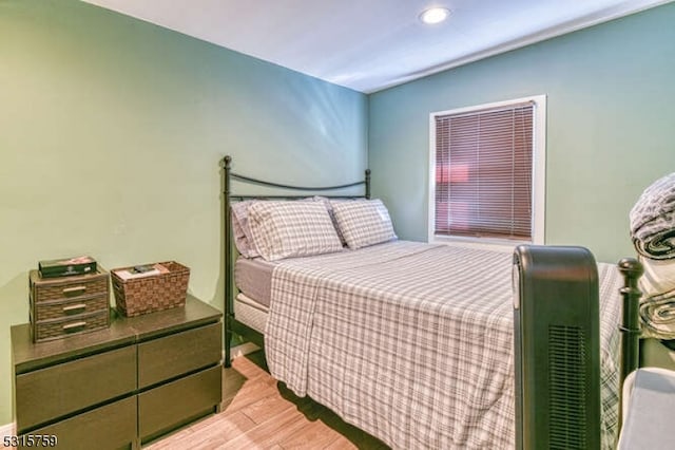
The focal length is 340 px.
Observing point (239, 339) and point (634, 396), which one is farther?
point (239, 339)

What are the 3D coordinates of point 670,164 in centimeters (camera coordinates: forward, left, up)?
(200, -198, 36)

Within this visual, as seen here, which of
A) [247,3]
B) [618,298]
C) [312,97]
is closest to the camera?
[618,298]

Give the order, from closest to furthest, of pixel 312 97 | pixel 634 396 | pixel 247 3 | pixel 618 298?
1. pixel 634 396
2. pixel 618 298
3. pixel 247 3
4. pixel 312 97

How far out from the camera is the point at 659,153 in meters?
2.03

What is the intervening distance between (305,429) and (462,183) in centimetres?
227

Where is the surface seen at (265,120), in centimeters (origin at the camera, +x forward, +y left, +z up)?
(270, 58, 84)

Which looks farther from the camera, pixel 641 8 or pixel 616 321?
pixel 641 8

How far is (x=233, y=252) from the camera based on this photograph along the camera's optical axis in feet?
8.23

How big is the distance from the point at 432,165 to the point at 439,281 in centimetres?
173

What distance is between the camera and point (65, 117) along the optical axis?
182 cm

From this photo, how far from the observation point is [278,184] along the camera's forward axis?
282cm

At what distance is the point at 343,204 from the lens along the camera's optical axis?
2.83 metres

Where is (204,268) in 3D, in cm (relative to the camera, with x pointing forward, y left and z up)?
(239, 95, -31)

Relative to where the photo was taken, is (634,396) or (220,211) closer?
(634,396)

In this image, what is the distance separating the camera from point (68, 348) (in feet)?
4.62

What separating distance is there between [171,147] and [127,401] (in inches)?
58.7

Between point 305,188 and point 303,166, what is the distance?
0.65 feet

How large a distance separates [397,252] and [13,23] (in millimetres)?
2521

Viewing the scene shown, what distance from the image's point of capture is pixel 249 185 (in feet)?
8.61

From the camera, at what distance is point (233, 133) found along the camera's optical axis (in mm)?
2516

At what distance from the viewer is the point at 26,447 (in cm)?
129

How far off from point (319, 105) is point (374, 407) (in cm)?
254
